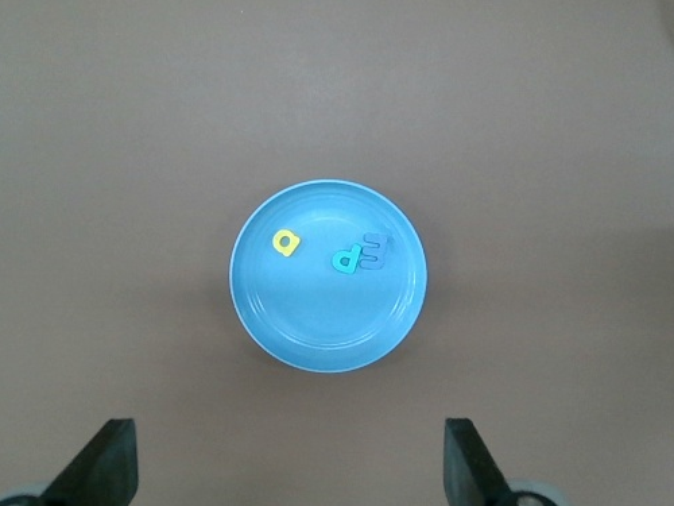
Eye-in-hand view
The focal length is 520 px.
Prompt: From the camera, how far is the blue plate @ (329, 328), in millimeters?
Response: 554 millimeters

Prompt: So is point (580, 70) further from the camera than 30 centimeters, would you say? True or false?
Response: true

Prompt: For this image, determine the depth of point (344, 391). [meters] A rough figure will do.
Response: 0.57 meters

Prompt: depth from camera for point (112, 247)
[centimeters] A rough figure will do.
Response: 54 centimeters

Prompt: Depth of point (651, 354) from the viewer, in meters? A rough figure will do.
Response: 0.58 meters

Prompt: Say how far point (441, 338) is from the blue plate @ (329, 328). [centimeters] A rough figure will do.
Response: 12 centimeters

